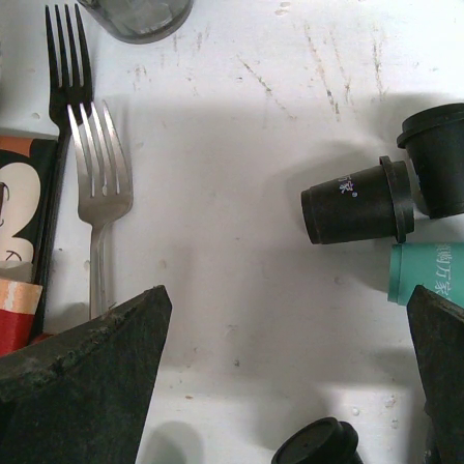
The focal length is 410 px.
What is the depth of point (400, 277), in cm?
15.8
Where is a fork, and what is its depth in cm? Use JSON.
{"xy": [103, 168], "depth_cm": 20.3}
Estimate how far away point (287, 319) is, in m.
0.18
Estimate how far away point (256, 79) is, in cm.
21.0
